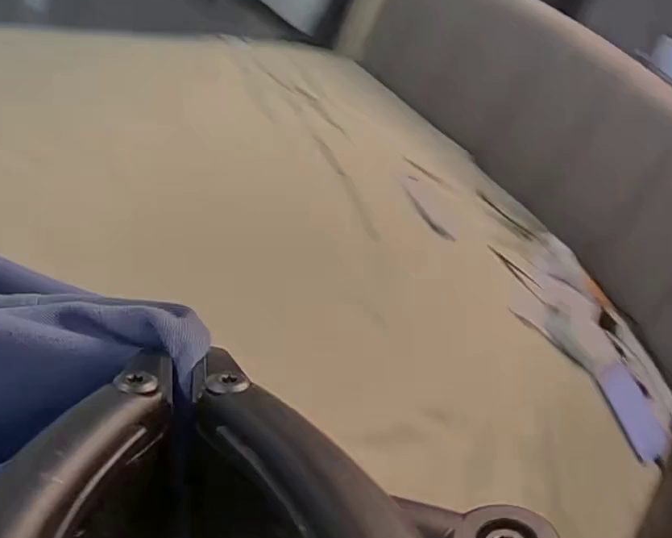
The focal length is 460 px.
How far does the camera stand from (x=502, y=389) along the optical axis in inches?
20.09

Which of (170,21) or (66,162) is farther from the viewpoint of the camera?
(170,21)

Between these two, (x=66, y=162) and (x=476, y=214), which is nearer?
(x=66, y=162)

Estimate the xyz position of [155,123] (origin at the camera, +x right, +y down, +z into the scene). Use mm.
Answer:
(-242, -195, 564)

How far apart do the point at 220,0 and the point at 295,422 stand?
337.4 centimetres

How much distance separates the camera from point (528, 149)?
84.3 cm

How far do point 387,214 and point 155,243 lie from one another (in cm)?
33.8

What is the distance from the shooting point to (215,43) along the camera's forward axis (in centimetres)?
85.7

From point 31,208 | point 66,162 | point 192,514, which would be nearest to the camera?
point 192,514

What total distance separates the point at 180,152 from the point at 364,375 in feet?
1.155

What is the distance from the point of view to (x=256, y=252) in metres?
0.485

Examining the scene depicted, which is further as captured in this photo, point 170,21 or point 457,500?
point 170,21

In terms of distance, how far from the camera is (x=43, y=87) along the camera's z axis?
0.508m

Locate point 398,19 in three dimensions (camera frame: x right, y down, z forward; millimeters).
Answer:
(178, -563, 980)

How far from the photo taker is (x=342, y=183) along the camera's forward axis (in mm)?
660

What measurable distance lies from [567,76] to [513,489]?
0.673m

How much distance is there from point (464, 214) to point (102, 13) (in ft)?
7.125

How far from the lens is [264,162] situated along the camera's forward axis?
0.611m

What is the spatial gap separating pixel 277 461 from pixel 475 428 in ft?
1.409

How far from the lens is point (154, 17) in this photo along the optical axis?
6.831 ft

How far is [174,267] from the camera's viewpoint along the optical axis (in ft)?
1.368

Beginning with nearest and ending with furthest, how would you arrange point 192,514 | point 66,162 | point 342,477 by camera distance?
point 342,477
point 192,514
point 66,162

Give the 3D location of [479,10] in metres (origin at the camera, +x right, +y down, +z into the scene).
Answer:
(0.330, -0.495, 0.834)
